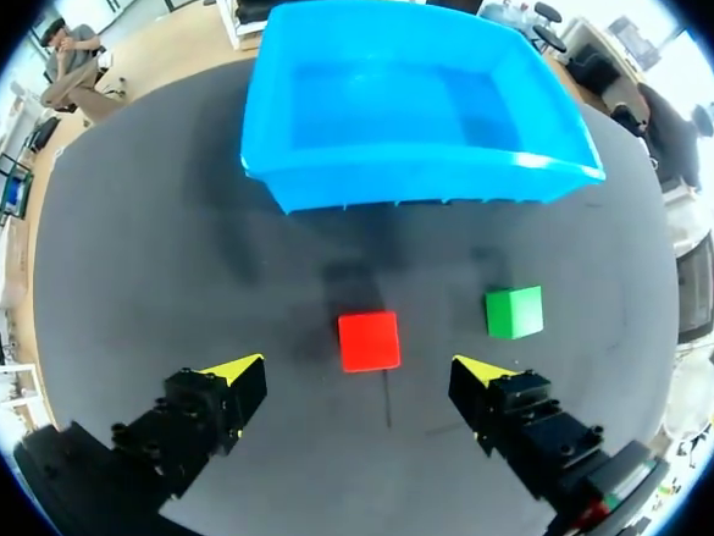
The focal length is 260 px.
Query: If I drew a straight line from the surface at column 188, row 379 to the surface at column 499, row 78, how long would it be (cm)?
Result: approximately 32.9 centimetres
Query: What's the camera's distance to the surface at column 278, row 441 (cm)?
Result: approximately 13.7 centimetres
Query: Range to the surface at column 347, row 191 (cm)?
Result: approximately 13.6 centimetres
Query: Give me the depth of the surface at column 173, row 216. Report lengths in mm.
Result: approximately 155 millimetres
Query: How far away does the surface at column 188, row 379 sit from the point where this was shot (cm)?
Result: approximately 6.8 centimetres
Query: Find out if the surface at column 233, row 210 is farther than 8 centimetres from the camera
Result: yes
